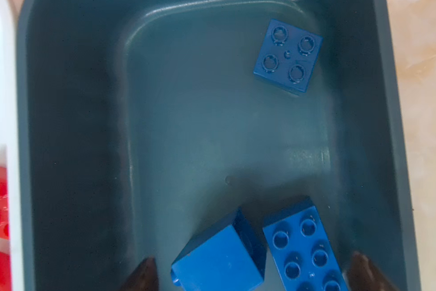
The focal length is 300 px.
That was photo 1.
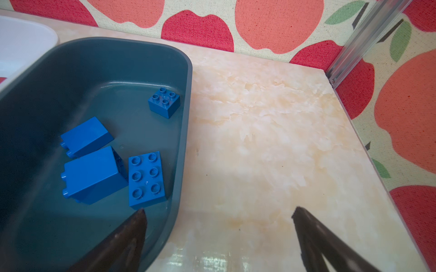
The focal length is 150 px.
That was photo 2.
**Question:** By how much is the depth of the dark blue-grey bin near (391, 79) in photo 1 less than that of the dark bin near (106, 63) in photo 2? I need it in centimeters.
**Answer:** 10.0 cm

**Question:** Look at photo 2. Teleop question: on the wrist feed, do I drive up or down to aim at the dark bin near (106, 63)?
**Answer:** Up

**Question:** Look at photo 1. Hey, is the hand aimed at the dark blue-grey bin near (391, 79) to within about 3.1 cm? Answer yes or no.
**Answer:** No

